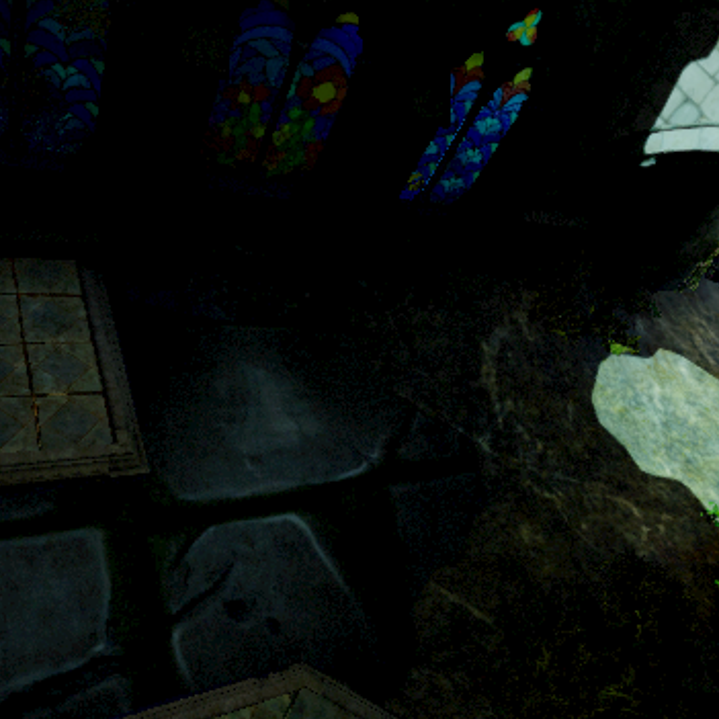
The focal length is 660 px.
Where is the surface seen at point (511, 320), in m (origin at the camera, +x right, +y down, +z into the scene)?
(2.78, -0.66, 12.15)

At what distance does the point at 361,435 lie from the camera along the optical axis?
9.81m

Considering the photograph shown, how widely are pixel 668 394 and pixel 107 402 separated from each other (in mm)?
10924

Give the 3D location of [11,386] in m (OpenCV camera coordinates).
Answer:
(-4.06, 0.35, 7.67)

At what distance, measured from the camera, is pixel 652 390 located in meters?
13.3

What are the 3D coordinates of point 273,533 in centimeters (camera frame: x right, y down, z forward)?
(-110, 224, 815)

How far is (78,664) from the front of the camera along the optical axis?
6312mm

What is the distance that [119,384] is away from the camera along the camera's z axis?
27.5ft

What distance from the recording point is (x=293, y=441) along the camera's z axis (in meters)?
9.22

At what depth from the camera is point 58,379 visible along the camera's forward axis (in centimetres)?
794

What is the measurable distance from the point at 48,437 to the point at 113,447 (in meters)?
0.71

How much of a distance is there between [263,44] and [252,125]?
4.39 metres

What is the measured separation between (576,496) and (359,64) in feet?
24.1

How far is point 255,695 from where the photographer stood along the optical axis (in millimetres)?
6479

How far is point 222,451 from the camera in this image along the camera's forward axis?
28.2 ft

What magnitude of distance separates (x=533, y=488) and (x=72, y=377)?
705 cm

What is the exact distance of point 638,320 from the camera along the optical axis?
1482 cm
